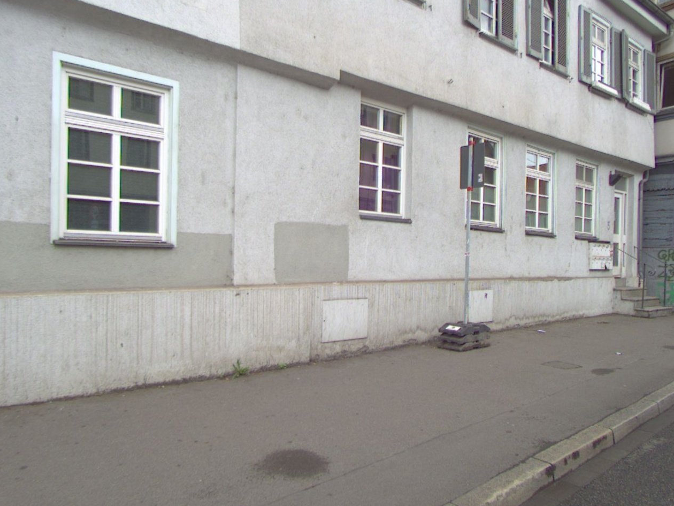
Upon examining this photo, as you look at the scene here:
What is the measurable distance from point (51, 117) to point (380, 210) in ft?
14.6

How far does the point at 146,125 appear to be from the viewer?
17.7 feet

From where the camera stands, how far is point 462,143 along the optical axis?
29.2ft

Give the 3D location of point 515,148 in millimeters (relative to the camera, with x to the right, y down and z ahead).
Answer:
(3300, -1875, 10023)

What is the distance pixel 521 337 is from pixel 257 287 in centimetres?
483

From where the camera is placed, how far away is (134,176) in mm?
5359

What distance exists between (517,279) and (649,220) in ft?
23.5

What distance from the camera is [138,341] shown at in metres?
5.09

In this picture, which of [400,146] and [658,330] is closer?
[400,146]

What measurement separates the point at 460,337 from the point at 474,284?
5.05 feet

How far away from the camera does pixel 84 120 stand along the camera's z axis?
5.03 m

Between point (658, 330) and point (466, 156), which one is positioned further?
point (658, 330)

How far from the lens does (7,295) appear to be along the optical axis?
14.3ft

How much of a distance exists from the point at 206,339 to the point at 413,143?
4.33m

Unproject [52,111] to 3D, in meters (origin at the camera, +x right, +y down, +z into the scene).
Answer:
(-2.59, -1.24, 4.75)

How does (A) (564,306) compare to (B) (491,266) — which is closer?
(B) (491,266)

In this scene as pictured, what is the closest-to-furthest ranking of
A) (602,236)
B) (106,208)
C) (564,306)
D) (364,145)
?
(106,208), (364,145), (564,306), (602,236)

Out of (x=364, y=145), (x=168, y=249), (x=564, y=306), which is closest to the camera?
(x=168, y=249)

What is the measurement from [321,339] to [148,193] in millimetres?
2734

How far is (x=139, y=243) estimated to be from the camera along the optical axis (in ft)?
17.2

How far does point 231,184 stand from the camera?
603cm

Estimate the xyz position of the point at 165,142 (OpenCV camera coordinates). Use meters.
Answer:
(-1.81, -1.13, 5.56)

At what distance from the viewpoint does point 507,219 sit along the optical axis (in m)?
9.89
